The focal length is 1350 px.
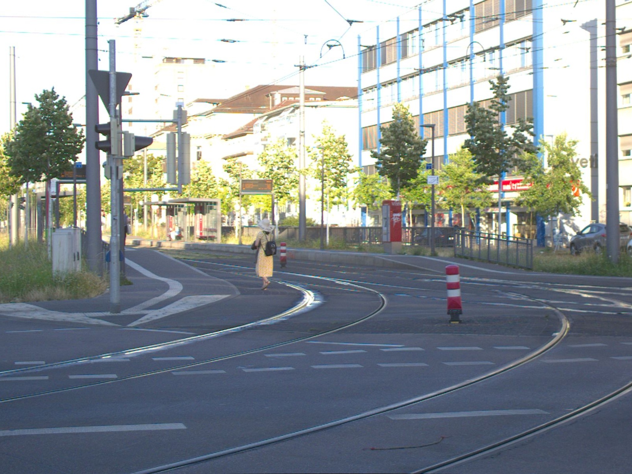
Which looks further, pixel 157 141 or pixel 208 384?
pixel 157 141

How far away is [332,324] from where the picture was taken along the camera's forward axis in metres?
19.6

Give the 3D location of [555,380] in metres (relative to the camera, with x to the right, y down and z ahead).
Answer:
(2.23, 1.33, 12.60)

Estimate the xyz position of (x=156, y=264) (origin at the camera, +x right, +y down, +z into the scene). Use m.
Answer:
(-4.83, 0.81, 40.97)

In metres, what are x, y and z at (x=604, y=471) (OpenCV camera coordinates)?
(1.76, 1.42, 8.23)

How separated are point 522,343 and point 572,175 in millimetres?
56208

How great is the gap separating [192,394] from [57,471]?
364cm

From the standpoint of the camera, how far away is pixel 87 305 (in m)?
24.3

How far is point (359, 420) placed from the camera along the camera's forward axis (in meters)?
10.3

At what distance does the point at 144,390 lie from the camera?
12.2 m

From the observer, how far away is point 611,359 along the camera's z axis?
14.2 m

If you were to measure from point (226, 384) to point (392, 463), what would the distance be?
427 cm

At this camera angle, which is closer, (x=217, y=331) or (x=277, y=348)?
(x=277, y=348)

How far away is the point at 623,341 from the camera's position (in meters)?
16.3

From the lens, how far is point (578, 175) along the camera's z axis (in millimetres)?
70870

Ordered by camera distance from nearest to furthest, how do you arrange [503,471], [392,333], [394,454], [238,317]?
[503,471]
[394,454]
[392,333]
[238,317]

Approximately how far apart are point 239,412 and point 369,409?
3.60ft

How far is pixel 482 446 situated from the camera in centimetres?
915

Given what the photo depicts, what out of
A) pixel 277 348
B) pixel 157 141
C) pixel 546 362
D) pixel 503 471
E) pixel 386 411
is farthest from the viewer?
pixel 157 141

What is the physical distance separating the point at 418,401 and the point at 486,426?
5.10 ft

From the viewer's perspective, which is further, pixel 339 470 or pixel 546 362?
pixel 546 362

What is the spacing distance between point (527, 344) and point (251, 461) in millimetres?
7998

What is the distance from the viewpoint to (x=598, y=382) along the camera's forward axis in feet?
40.9
